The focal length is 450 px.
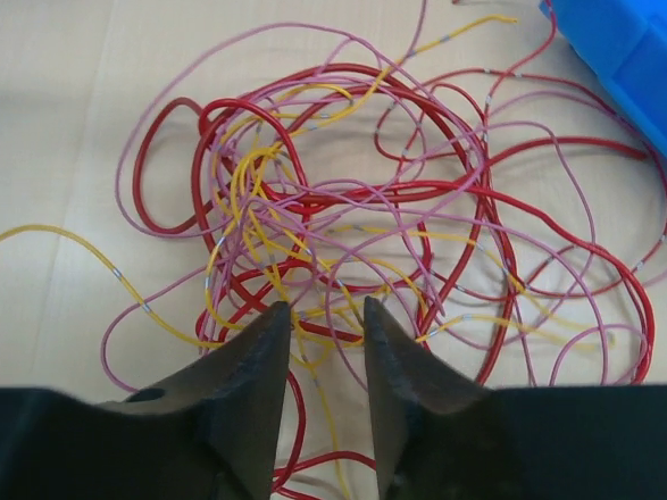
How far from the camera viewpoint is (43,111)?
0.218 m

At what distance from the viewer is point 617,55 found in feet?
0.563

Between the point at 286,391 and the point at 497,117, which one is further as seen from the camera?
the point at 497,117

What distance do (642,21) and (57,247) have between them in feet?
0.828

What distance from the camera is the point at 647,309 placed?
0.181 metres

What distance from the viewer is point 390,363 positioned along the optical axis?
0.297ft

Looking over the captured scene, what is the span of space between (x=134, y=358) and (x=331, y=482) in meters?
0.097

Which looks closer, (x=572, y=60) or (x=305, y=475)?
(x=305, y=475)

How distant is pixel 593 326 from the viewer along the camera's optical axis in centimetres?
18.5

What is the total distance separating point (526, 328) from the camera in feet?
0.610

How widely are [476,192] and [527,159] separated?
36mm

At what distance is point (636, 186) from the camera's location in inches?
7.74

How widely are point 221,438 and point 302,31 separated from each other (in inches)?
8.19

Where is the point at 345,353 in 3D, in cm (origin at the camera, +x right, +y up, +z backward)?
(0.5, -4.3, -18.7)

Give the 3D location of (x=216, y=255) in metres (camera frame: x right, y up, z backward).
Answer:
(-0.046, -0.002, -0.179)

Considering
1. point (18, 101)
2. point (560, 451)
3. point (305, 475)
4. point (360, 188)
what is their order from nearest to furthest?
point (560, 451), point (305, 475), point (360, 188), point (18, 101)

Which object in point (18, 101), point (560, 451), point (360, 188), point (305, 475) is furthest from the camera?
point (18, 101)

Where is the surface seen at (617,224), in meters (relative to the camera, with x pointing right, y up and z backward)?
(0.125, 0.011, -0.194)

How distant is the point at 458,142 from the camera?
201 millimetres

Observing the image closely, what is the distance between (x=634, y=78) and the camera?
6.75 inches

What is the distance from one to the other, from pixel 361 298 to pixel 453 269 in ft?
0.133

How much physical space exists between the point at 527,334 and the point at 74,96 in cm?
23.7

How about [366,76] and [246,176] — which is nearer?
[246,176]
